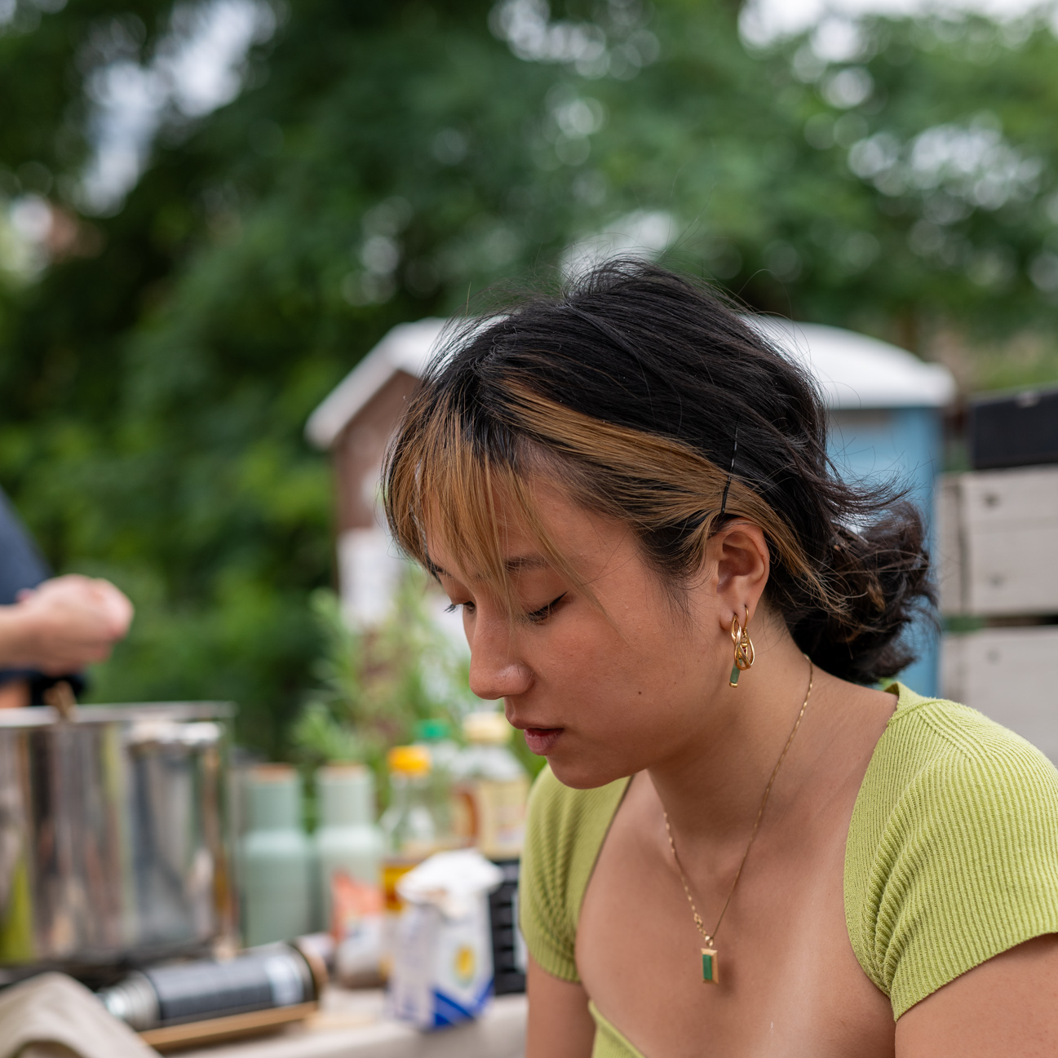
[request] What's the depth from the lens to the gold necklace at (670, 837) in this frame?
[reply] 149.0 centimetres
